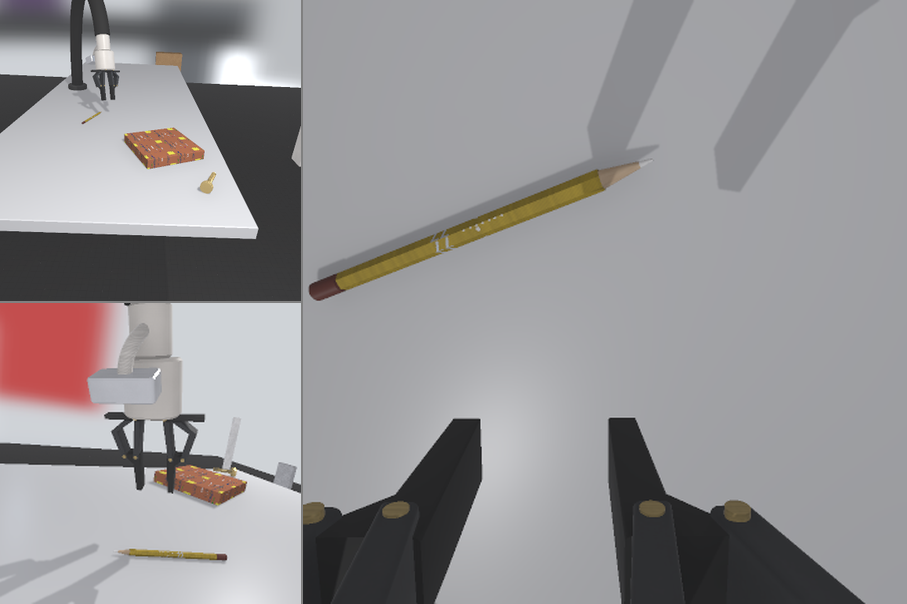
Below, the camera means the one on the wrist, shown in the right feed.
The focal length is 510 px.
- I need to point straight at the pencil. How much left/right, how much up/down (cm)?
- Left 2.8 cm, up 5.9 cm.
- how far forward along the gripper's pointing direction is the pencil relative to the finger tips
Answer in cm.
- 5.2 cm.
